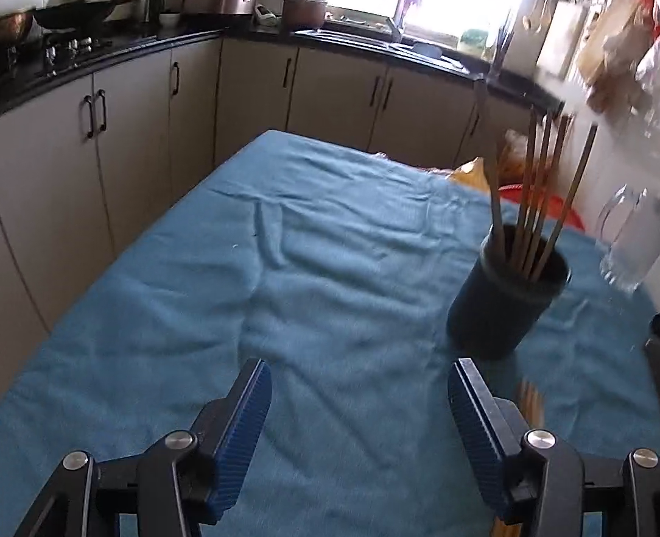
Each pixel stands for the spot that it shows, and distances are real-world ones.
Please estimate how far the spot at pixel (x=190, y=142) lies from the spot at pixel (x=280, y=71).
Somewhere around 48.6 cm.
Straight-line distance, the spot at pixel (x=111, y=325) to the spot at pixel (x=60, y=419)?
Approximately 9.2 cm.
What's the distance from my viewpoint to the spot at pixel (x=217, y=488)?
Its depth is about 6.9 cm.
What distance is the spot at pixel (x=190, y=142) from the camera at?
148.1 cm, roughly.
